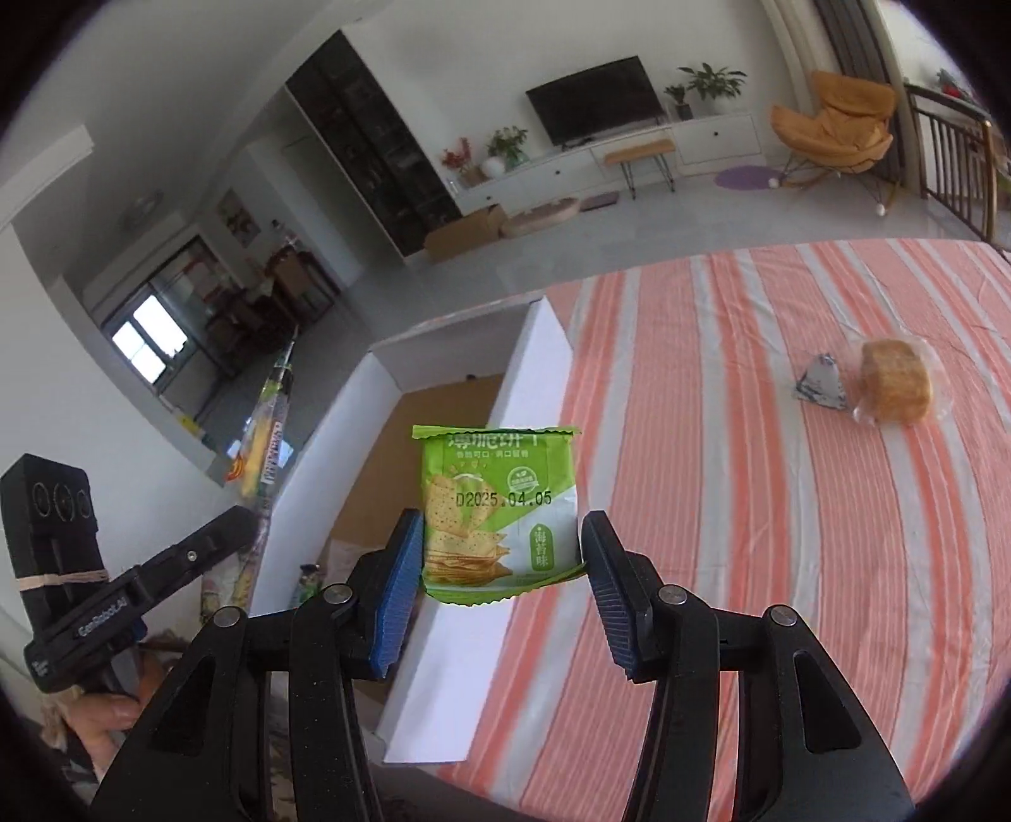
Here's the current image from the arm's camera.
Query: Ignore everything else; how wide is the green cracker pack at (499, 505)?
Result: 47 mm.
Query: Depth estimate for the table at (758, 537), please.
Result: 249 mm.
Query: Which one is deeper in the image, the green cracker pack at (499, 505) or the triangular pack at (819, 381)?
Result: The triangular pack.
